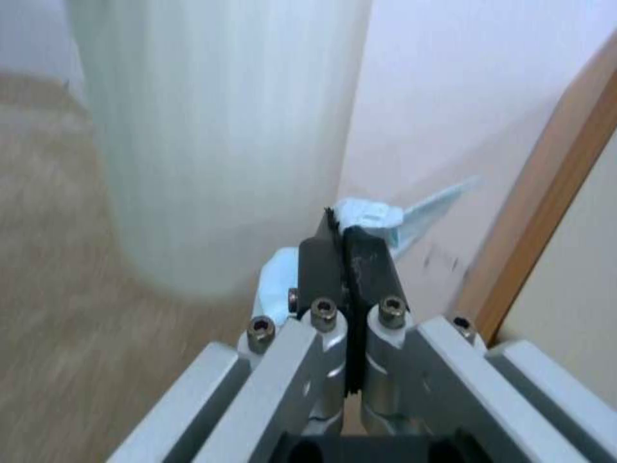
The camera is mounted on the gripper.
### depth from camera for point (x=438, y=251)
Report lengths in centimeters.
Approximately 53.1 cm.

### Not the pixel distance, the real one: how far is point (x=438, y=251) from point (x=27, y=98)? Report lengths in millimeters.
1032 mm

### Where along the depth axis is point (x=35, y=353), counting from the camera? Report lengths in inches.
Close to 15.3 in.

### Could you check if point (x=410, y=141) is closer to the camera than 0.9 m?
Yep

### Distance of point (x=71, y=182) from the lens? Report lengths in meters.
Approximately 0.651 m.

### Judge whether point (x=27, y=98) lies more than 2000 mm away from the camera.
Nope

